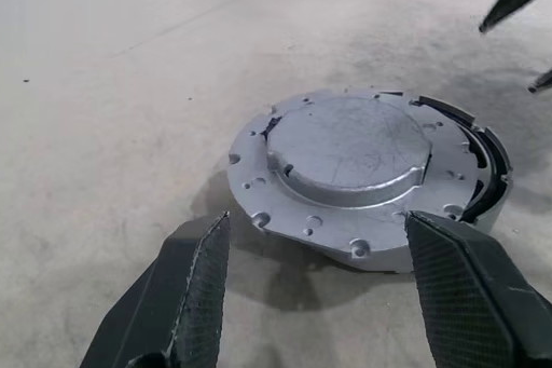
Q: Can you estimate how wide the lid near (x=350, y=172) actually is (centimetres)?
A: 11.4 centimetres.
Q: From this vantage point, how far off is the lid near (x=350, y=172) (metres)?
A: 0.156 metres.
